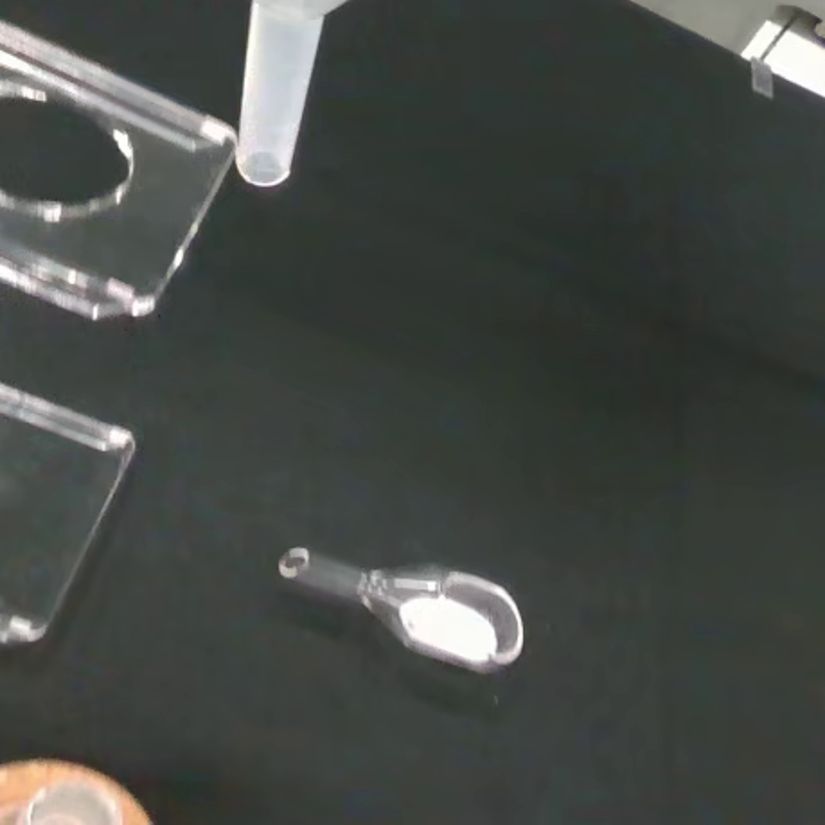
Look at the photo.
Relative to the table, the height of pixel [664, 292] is 0 mm.
